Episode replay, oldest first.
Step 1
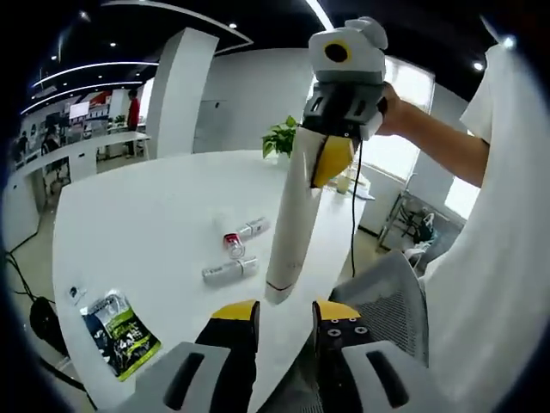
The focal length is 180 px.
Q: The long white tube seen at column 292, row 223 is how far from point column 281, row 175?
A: About 1004 mm.
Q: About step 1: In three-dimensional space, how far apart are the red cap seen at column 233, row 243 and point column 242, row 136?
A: About 2926 mm.
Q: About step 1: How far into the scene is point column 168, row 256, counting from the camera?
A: About 341 mm.
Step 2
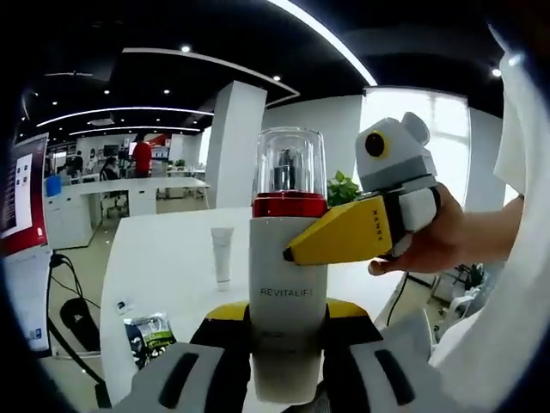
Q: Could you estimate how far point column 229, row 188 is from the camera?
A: About 2904 mm.
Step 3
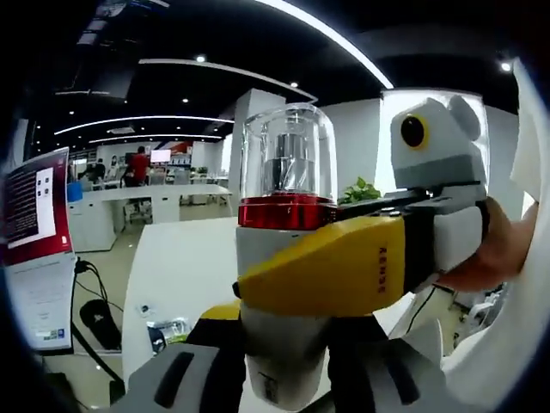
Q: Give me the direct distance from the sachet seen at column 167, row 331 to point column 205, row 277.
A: About 263 mm.
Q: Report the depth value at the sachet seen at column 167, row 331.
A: About 296 mm.
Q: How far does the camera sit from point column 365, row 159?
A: About 2496 mm.
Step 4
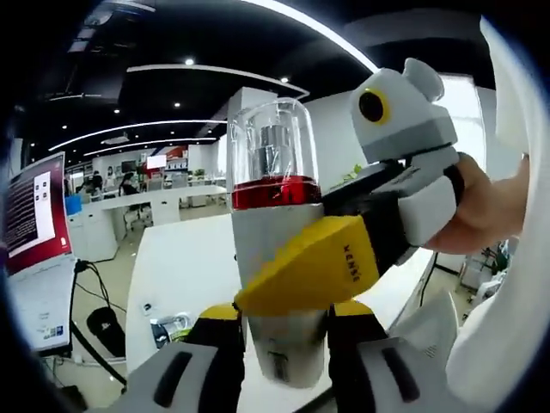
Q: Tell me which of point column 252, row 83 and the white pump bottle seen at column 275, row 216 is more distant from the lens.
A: Point column 252, row 83.
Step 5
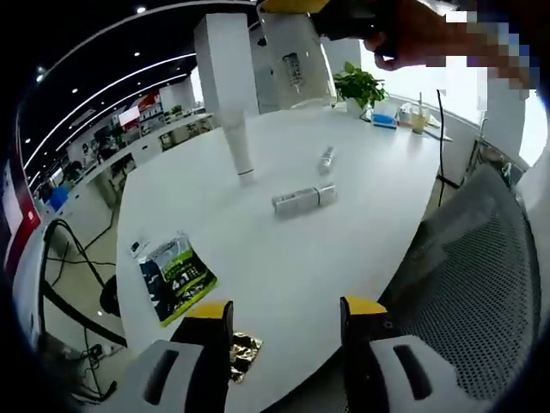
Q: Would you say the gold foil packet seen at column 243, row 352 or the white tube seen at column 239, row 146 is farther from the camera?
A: The white tube.
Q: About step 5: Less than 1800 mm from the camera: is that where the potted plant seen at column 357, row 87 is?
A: Yes.
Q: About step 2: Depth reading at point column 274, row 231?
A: About 78 mm.
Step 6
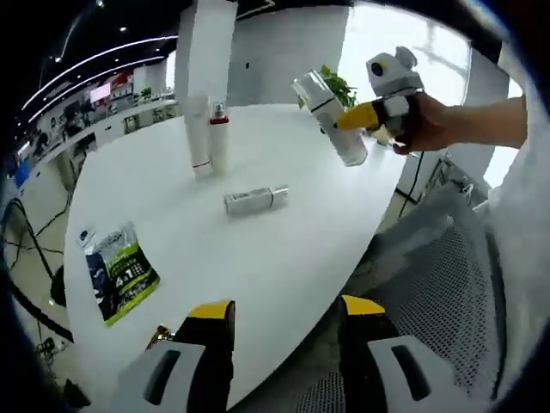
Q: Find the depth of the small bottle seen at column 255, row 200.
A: About 301 mm.
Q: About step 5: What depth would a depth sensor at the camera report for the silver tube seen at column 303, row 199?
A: About 322 mm.
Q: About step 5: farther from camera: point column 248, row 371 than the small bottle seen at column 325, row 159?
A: No.
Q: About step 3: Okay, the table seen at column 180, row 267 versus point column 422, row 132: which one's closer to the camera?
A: Point column 422, row 132.
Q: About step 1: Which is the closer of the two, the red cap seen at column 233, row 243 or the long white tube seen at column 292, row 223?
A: The long white tube.
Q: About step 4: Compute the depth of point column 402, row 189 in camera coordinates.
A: About 57 mm.
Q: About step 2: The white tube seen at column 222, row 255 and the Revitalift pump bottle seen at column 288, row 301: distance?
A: About 407 mm.
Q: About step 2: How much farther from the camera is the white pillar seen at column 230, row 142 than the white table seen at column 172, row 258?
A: About 2072 mm.
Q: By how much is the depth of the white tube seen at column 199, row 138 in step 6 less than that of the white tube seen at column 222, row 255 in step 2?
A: 147 mm.
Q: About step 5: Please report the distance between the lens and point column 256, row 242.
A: About 282 mm.
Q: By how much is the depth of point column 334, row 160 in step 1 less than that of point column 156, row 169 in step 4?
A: 3943 mm.
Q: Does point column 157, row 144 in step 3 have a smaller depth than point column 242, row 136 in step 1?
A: No.
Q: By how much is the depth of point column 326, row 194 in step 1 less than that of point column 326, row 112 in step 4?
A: 1817 mm.
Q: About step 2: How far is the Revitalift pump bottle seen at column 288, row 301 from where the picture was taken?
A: About 75 mm.
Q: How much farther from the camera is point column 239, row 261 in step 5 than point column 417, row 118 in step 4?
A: 180 mm.
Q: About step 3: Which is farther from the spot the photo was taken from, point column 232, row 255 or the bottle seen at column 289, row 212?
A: Point column 232, row 255.
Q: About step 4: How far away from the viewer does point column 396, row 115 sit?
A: About 88 mm.
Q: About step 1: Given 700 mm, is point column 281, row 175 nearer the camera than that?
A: No.
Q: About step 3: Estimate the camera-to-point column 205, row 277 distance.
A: About 551 mm.
